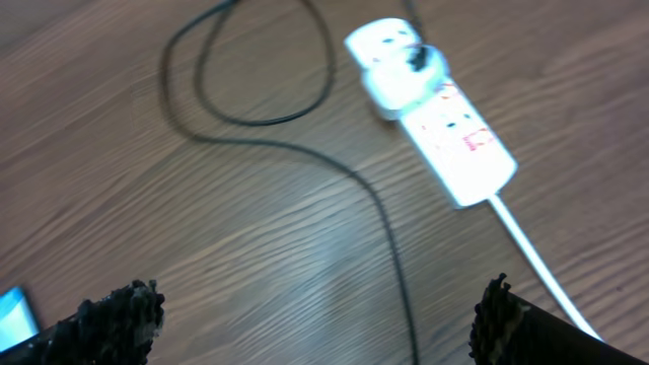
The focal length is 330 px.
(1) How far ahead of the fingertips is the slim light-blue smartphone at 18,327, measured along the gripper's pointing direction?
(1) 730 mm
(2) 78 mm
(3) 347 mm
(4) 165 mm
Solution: (4)
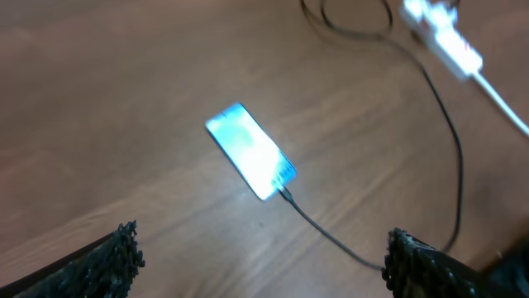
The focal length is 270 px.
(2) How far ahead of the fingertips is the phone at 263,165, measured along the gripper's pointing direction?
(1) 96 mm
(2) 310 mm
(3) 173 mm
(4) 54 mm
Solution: (2)
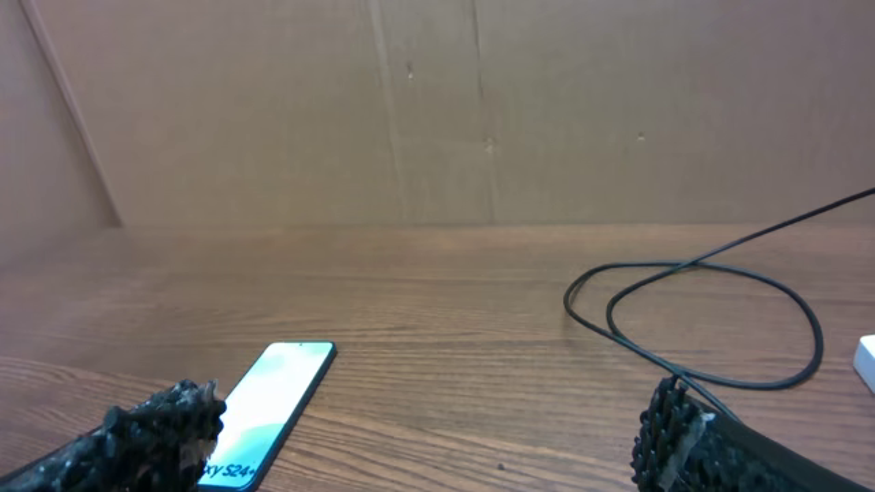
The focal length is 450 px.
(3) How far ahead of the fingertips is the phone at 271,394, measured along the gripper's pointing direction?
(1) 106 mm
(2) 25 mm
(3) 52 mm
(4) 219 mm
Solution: (4)
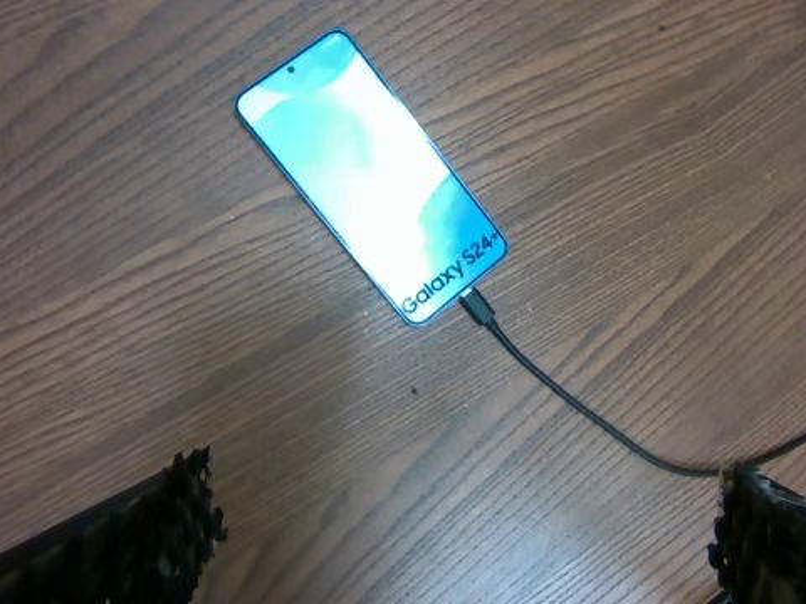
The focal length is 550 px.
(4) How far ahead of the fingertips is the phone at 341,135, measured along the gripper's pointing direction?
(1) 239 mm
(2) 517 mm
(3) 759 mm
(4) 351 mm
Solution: (1)
